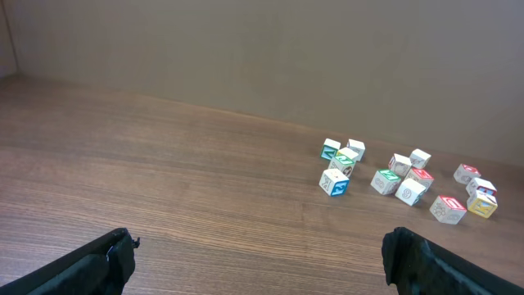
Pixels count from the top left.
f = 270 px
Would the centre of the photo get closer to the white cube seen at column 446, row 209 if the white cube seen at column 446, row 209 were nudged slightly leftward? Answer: yes
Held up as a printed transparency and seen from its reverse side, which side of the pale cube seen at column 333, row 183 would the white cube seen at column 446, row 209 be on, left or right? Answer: left
